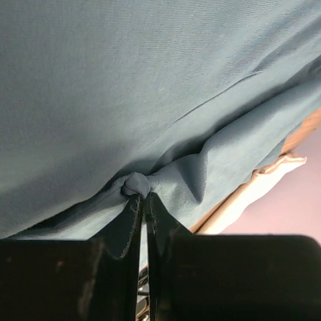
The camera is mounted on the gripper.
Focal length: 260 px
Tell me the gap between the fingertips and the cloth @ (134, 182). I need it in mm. I estimate 12 mm.
